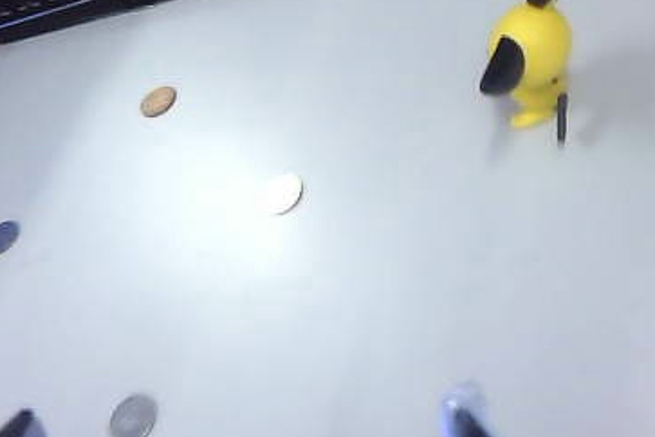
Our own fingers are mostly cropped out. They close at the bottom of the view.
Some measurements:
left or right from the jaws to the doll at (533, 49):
right
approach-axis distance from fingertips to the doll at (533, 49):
0.195 m
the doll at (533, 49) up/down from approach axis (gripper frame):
down: 0.054 m
